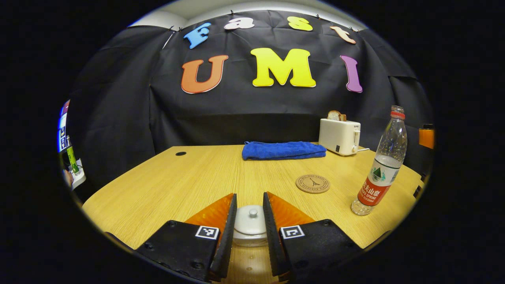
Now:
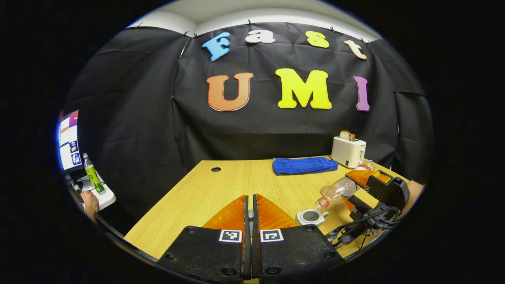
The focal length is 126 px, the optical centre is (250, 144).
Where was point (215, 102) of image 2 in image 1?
[187, 85]
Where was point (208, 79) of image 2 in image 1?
[183, 65]
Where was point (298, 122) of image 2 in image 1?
[276, 101]
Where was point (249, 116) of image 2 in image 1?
[221, 96]
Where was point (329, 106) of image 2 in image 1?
[312, 84]
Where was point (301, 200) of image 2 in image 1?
[263, 191]
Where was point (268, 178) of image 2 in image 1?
[232, 163]
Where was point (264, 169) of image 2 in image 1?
[232, 153]
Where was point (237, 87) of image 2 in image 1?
[210, 69]
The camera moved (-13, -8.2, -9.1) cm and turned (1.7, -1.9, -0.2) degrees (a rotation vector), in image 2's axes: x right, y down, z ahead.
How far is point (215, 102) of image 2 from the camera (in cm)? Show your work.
Match in image 1: (187, 85)
Lens distortion: too large to triangulate
Depth ~ 72.1 cm
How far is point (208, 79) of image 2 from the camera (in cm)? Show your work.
Match in image 1: (183, 65)
Lens distortion: too large to triangulate
Depth ~ 70.6 cm
